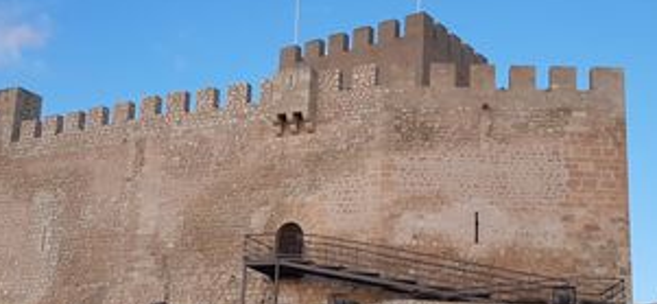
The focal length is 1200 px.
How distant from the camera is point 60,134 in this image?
105 feet

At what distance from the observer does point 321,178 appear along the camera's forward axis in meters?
26.9

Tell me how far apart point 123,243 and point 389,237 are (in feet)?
24.2

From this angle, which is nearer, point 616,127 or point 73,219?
point 616,127

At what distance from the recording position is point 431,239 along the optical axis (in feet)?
83.5

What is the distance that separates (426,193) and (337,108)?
305cm

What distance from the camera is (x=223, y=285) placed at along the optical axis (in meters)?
27.3

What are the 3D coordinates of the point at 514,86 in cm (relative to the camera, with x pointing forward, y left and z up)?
(2621, -401, 141)

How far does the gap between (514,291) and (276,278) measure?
484 cm

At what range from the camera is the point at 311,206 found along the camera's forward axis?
26.8m

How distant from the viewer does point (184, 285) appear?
1099 inches

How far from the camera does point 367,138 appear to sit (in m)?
26.6

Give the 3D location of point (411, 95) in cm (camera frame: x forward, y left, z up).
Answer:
(2665, -183, 125)

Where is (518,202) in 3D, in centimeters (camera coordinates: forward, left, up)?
(2538, -398, -106)

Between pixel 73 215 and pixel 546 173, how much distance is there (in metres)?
12.3

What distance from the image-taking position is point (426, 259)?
997 inches

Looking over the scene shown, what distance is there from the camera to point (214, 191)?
28402mm

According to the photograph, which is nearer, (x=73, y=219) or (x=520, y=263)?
(x=520, y=263)

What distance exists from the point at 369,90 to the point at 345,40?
10.1ft

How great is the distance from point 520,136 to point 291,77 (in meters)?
5.53
